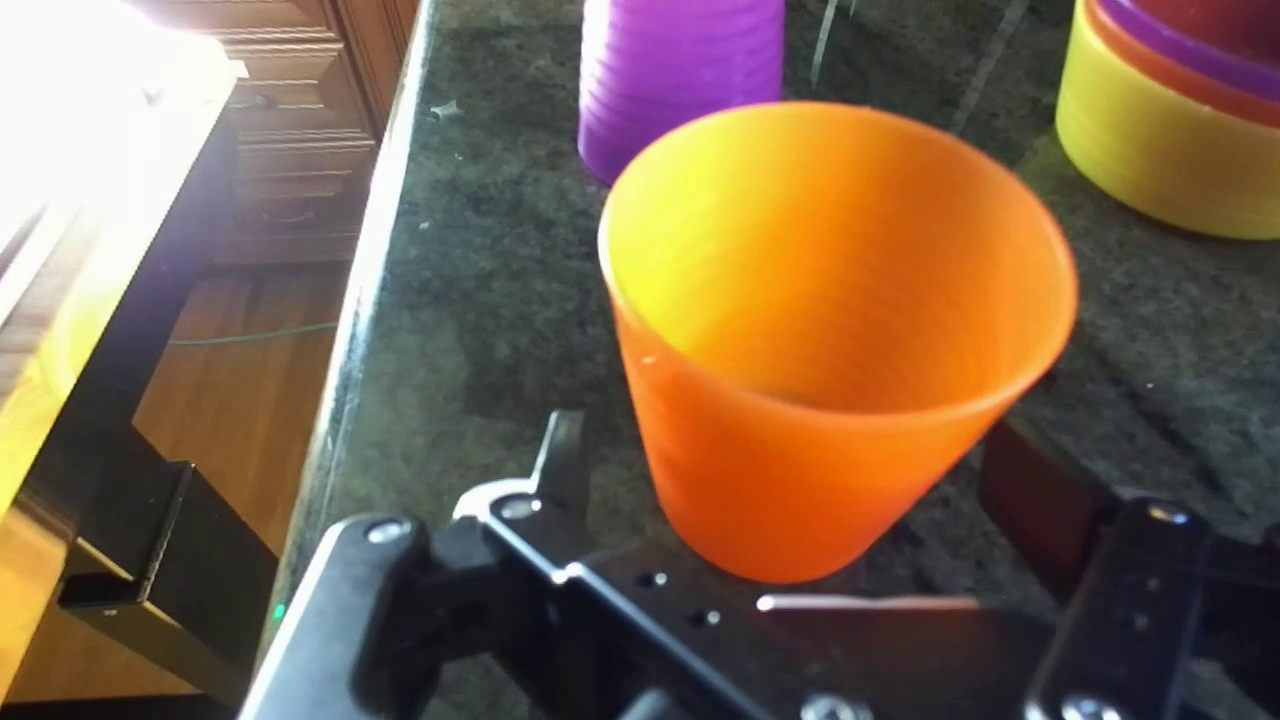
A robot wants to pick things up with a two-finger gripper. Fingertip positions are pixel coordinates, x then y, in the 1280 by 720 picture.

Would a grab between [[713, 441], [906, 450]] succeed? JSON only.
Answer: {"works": false, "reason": "too_narrow"}

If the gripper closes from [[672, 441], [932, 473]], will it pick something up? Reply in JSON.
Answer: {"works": false, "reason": "too_narrow"}

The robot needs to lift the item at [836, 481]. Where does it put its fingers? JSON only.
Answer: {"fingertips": [[587, 293], [1041, 414]]}

